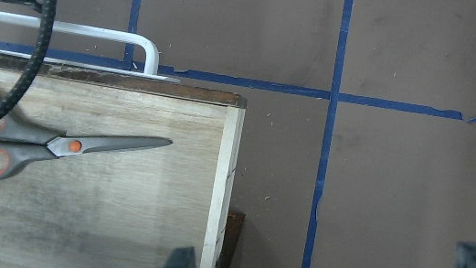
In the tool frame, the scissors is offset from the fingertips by 0.244 meters to the left, 0.001 meters up and 0.205 meters forward.
